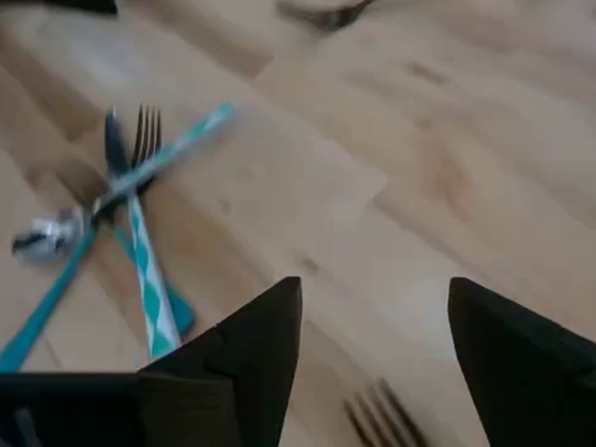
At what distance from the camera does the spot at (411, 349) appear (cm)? 20cm
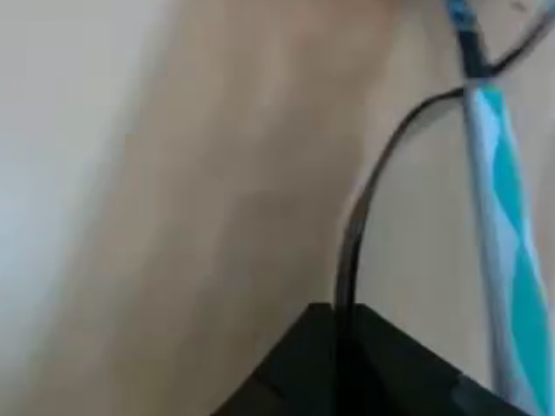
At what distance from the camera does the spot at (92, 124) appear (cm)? 11cm
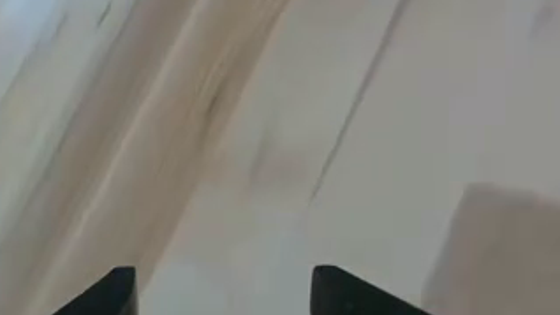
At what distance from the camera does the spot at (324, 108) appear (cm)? 21cm
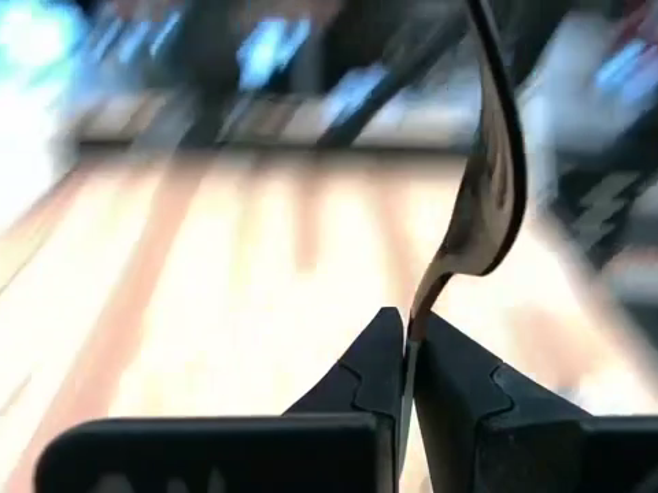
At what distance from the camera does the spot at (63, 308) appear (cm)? 36cm
